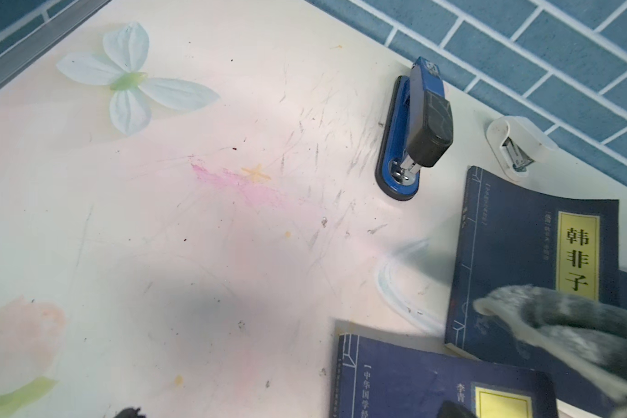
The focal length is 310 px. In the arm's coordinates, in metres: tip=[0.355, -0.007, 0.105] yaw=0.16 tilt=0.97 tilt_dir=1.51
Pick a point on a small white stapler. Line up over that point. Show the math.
Small white stapler: pixel (517, 142)
Going straight down, the gripper lands at: (242, 406)
Gap right in the image ≈ 0.266 m
Gap up in the image ≈ 0.225 m
Image right, in the arm's axes = (cos(yaw), sin(yaw)) = (cos(0.16), sin(0.16)) = (0.987, 0.159)
Image up, in the arm's axes = (-sin(yaw), cos(yaw)) = (-0.159, 0.987)
Move = gap right * image right + gap up * image up = 0.266 * (0.987, 0.159) + 0.225 * (-0.159, 0.987) = (0.227, 0.264) m
Goal = tip + move = (0.355, -0.007) + (0.227, 0.264) = (0.582, 0.257) m
Distance to move = sqrt(0.227^2 + 0.264^2) = 0.348 m
Already lined up (within 0.02 m)? 0.348 >= 0.02, so no
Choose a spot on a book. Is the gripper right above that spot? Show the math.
Book: pixel (527, 257)
Going straight down, the gripper lands at: (242, 406)
Gap right in the image ≈ 0.239 m
Gap up in the image ≈ 0.106 m
Image right, in the arm's axes = (cos(yaw), sin(yaw)) = (cos(0.16), sin(0.16)) = (0.987, 0.159)
Image up, in the arm's axes = (-sin(yaw), cos(yaw)) = (-0.159, 0.987)
Move = gap right * image right + gap up * image up = 0.239 * (0.987, 0.159) + 0.106 * (-0.159, 0.987) = (0.219, 0.143) m
Goal = tip + move = (0.355, -0.007) + (0.219, 0.143) = (0.574, 0.136) m
Distance to move = sqrt(0.219^2 + 0.143^2) = 0.262 m
Lined up (within 0.02 m)? 0.262 >= 0.02, so no
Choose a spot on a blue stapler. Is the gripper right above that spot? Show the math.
Blue stapler: pixel (417, 129)
Going straight down, the gripper lands at: (242, 406)
Gap right in the image ≈ 0.116 m
Gap up in the image ≈ 0.179 m
Image right, in the arm's axes = (cos(yaw), sin(yaw)) = (cos(0.16), sin(0.16)) = (0.987, 0.159)
Image up, in the arm's axes = (-sin(yaw), cos(yaw)) = (-0.159, 0.987)
Move = gap right * image right + gap up * image up = 0.116 * (0.987, 0.159) + 0.179 * (-0.159, 0.987) = (0.086, 0.195) m
Goal = tip + move = (0.355, -0.007) + (0.086, 0.195) = (0.441, 0.188) m
Distance to move = sqrt(0.086^2 + 0.195^2) = 0.213 m
Lined up (within 0.02 m)? 0.213 >= 0.02, so no
